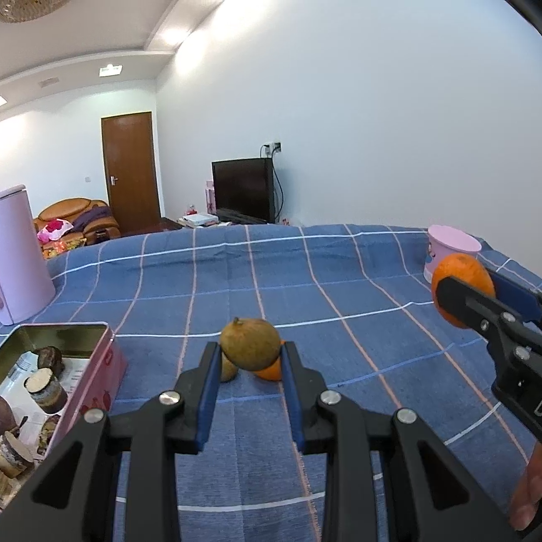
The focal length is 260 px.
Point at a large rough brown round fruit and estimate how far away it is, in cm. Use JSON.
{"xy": [249, 341], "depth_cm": 11.2}
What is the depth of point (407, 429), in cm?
5.4
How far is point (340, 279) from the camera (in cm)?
36.9
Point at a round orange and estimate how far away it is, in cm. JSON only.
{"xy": [462, 266], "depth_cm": 10.3}
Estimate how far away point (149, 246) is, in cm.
40.0
